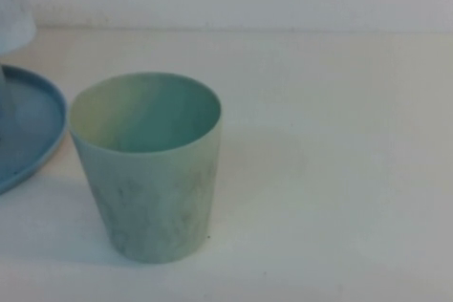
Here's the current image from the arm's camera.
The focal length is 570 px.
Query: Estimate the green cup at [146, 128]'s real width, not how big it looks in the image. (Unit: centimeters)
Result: 6.8
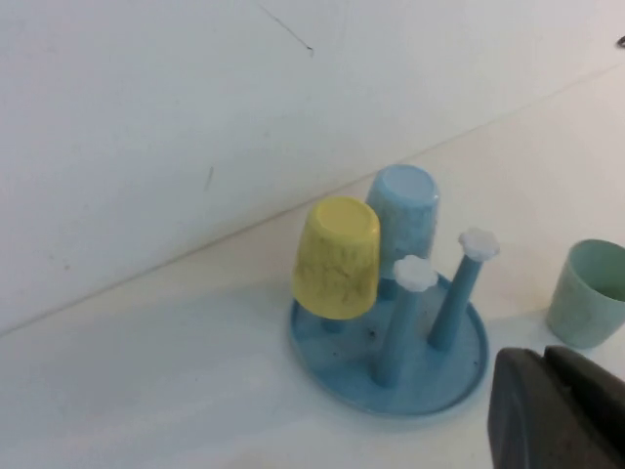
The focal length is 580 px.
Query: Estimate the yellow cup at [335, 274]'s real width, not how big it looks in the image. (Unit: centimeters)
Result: 6.8
